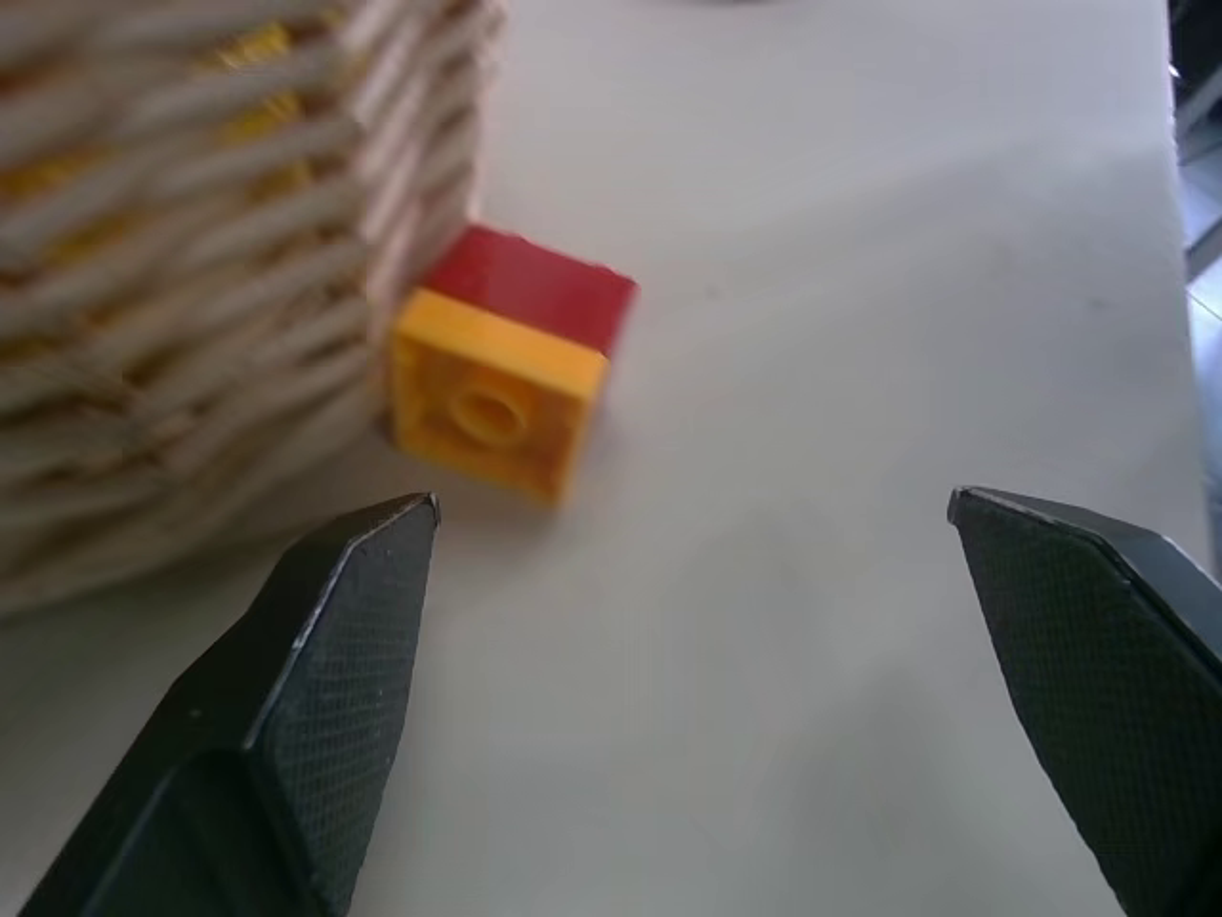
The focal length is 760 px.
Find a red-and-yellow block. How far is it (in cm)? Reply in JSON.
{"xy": [506, 333], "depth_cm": 11.5}
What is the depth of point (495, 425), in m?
0.122
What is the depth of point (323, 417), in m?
0.116
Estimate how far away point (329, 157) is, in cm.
8.6
